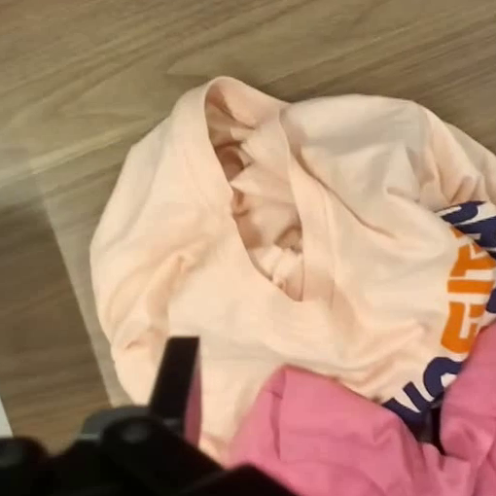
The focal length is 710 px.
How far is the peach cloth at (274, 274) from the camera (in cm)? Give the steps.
Physical span ≈ 23.2 cm
Edges: (90, 251), (488, 301)
Span in the image = √((488 − 90)² + (301 − 251)²) = 401 px
Distance = focal length × physical span / span in the image = 710 × 23.2 / 401 = 41.1 cm
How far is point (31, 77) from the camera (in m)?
0.435
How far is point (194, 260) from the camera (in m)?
0.417
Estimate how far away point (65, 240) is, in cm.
44.7
